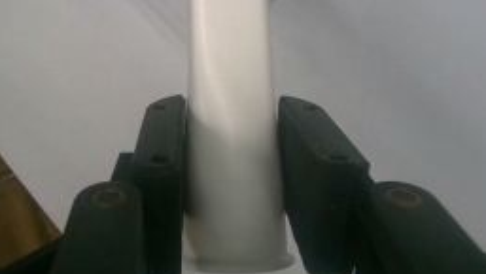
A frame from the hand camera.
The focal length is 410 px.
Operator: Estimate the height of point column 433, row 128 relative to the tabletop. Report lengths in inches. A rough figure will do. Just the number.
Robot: 0
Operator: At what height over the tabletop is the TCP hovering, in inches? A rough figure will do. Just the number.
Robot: 5
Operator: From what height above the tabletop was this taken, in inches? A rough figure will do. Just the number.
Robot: 10
